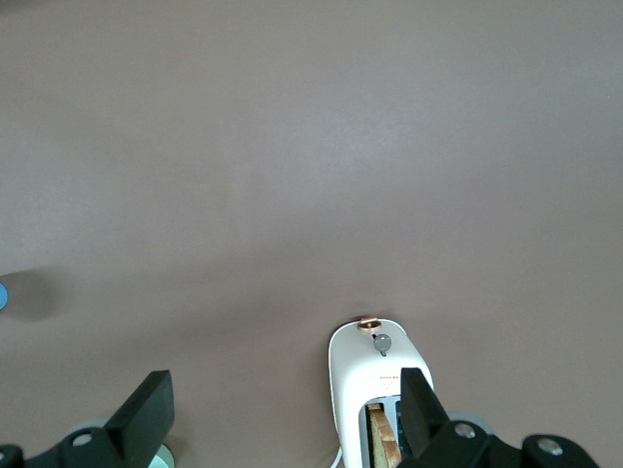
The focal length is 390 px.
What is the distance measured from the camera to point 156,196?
62.6cm

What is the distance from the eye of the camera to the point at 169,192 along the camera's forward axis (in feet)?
2.053

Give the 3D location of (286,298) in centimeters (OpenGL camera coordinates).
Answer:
(-4.3, -10.8, -65.2)

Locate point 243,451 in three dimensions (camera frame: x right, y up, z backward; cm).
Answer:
(-12.3, -39.0, -68.8)

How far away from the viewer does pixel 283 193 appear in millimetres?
630

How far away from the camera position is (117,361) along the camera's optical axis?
0.662 meters

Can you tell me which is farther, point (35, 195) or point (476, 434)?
point (35, 195)

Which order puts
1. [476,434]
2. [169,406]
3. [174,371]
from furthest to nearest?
1. [174,371]
2. [169,406]
3. [476,434]

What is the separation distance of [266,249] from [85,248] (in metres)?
0.299

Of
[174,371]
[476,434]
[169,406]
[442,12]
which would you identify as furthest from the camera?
[174,371]

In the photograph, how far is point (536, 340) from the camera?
26.43 inches

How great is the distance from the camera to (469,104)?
617 millimetres

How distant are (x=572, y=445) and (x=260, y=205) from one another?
56.6 cm

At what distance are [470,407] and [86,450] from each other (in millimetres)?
726

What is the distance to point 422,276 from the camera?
65.2 cm

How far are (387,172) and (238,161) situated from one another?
24.3cm

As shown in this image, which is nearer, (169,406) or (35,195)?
(169,406)

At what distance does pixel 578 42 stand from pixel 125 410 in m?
0.774

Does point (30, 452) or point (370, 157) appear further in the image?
point (30, 452)

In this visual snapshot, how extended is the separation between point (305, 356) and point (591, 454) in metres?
0.561

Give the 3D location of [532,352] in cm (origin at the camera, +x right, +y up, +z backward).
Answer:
(39.0, -20.9, -67.4)

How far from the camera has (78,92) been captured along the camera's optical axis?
0.602 m

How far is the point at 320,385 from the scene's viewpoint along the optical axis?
67.4 cm
